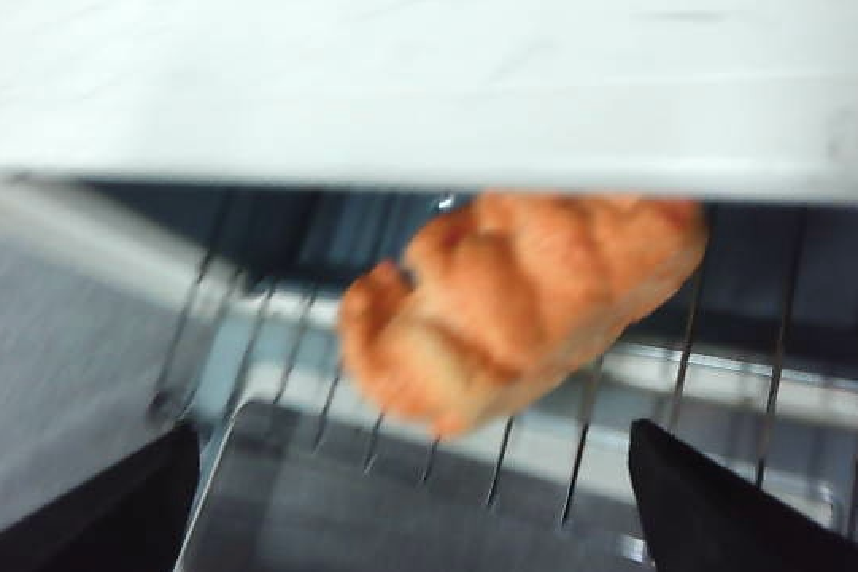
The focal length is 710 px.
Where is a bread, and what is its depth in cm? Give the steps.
Pixel: (520, 301)
Endpoints: (463, 203), (579, 367)
Size in the image = sqrt((579 - 463)**2 + (367 - 203)**2) = 201 px
Real size ~ 5.6 cm
Depth = focal length * real size / size in the image = 710 * 5.6 / 201 = 19.8 cm
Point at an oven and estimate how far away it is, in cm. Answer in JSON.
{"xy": [401, 38], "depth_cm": 11.2}
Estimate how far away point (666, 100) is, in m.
0.085
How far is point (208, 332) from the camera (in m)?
0.340
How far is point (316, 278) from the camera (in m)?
0.334
